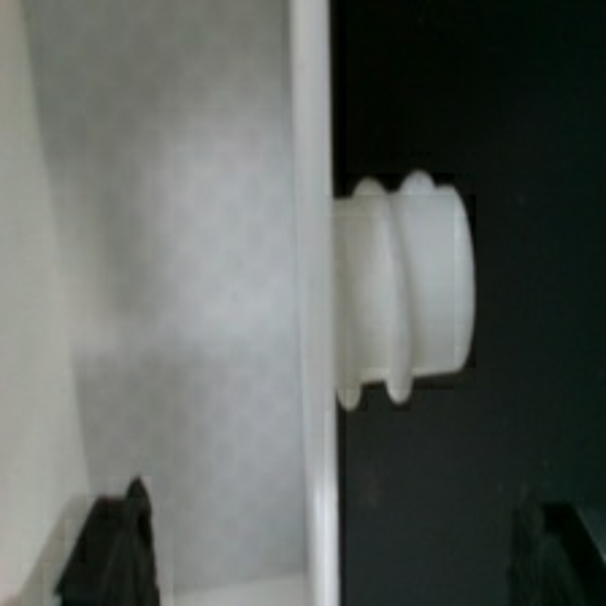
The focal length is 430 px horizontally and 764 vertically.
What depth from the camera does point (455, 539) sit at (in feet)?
0.431

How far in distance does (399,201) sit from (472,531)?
0.081 metres

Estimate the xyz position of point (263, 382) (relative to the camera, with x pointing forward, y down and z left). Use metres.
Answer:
(0.116, 0.013, 0.012)

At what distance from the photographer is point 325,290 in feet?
0.222

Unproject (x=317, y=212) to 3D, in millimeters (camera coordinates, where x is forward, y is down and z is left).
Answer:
(65, -7, -2)

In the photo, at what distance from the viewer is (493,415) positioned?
0.124 m

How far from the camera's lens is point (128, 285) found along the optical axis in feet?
0.354

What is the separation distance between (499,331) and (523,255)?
1.3cm

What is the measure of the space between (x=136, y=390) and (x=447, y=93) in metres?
0.091

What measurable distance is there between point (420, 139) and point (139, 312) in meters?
0.076

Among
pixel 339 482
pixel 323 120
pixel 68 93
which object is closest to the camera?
pixel 323 120

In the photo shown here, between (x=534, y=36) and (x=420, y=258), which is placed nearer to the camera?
(x=420, y=258)

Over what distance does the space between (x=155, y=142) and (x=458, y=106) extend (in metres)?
0.074

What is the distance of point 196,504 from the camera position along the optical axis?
0.121m

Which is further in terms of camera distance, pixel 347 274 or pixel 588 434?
pixel 588 434

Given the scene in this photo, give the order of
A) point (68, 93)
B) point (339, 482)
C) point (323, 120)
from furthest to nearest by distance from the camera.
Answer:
1. point (339, 482)
2. point (68, 93)
3. point (323, 120)

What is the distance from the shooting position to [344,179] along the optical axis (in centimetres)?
10.8

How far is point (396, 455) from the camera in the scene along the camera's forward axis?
0.408 feet

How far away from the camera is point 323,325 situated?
0.227 feet

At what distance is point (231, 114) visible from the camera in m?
0.103

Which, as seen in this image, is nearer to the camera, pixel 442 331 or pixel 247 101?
pixel 442 331

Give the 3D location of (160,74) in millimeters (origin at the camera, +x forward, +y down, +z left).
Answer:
(100, -29, 34)
